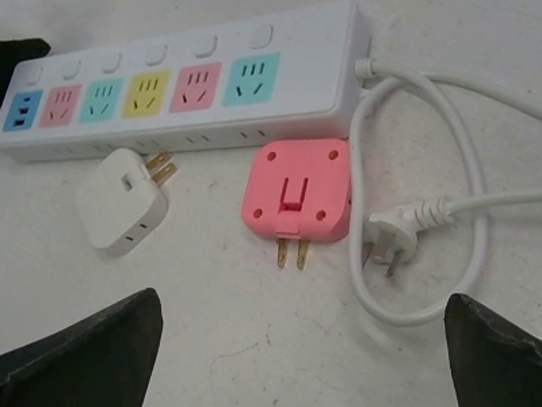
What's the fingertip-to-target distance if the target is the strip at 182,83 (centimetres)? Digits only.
24.2
